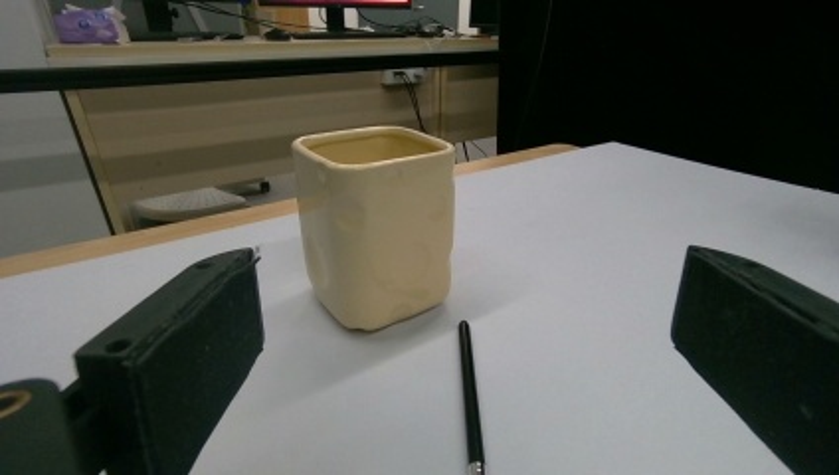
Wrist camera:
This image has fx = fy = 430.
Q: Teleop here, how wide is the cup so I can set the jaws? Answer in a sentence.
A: The span of the cup from edge to edge is 9.7 centimetres.
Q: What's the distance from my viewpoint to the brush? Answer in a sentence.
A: The camera is separated from the brush by 21.9 centimetres.
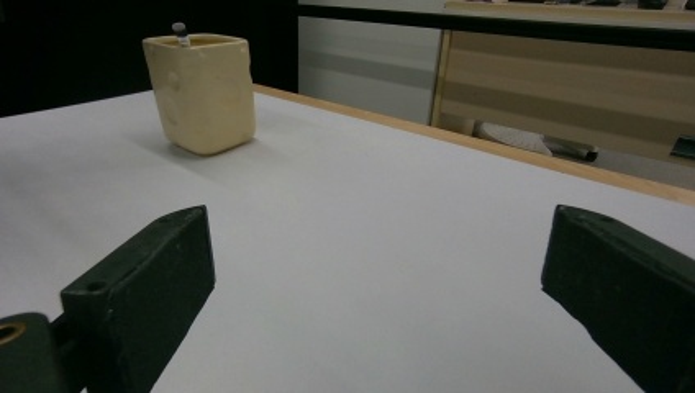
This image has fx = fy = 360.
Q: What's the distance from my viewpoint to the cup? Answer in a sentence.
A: The camera is separated from the cup by 34.1 centimetres.
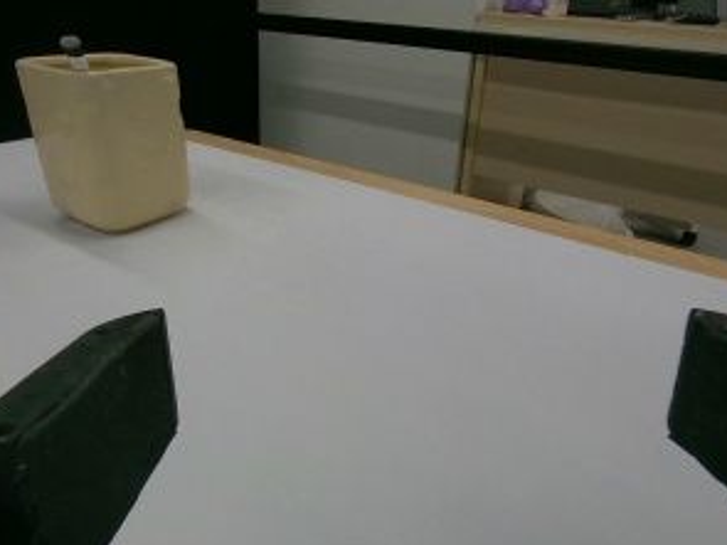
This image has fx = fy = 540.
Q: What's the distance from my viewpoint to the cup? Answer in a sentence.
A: The camera is separated from the cup by 34.8 centimetres.
